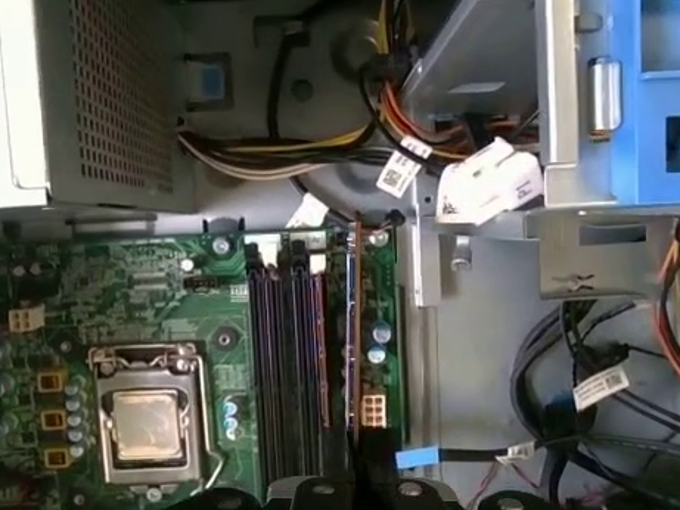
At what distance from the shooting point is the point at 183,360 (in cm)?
26.6

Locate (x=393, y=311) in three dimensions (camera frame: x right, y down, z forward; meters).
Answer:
(0.024, 0.026, 0.271)

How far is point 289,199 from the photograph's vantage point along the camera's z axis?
0.895 feet

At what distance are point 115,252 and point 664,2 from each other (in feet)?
0.744

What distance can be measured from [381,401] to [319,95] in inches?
5.67

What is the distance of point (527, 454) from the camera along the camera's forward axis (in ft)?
0.841

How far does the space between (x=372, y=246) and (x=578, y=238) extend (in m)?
0.087

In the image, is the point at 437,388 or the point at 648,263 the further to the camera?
the point at 437,388

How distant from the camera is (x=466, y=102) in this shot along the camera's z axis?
0.765ft

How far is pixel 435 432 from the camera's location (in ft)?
0.956

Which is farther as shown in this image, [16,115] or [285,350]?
[285,350]

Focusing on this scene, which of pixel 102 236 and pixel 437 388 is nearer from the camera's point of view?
pixel 102 236

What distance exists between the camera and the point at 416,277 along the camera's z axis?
0.278m

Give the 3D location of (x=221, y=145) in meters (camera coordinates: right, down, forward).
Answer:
(-0.051, -0.048, 0.253)

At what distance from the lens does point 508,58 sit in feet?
0.560

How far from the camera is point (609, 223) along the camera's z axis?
8.95 inches

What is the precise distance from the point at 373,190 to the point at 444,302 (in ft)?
0.213

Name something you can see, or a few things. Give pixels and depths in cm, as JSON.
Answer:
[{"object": "processor socket", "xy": [149, 426], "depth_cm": 26.3}]
